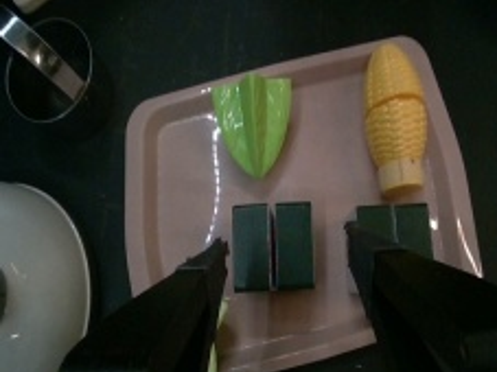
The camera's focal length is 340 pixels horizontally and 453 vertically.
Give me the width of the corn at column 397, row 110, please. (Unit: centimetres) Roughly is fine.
3cm
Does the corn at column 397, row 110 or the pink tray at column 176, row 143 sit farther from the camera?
the pink tray
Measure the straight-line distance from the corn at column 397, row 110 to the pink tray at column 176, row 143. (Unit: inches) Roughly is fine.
6in
